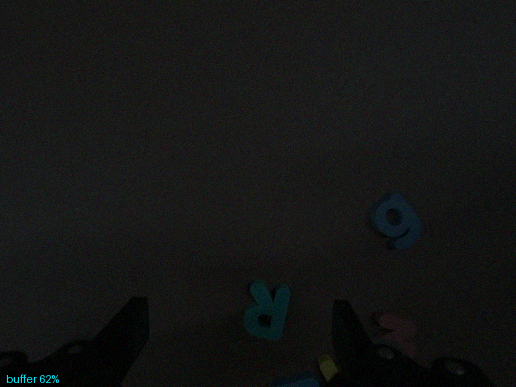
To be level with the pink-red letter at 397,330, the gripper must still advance 2.9 centimeters.
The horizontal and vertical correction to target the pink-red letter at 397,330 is 9.6 centimeters to the right and 2.5 centimeters down.
